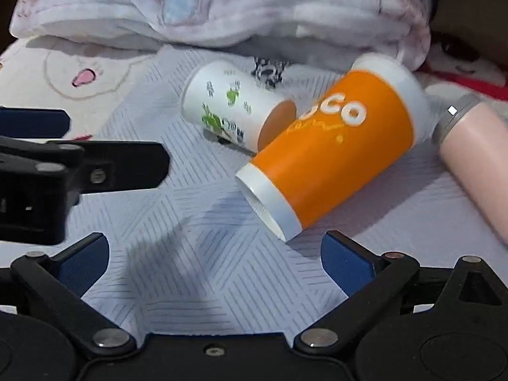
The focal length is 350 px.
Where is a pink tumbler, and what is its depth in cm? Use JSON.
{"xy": [503, 179], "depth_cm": 18.2}
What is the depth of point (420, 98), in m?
0.21
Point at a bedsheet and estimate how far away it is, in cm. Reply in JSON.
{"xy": [195, 264], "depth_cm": 24.9}
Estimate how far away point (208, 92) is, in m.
0.29
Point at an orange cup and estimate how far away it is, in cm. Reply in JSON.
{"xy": [374, 115], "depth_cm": 21.5}
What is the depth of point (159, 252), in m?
0.26
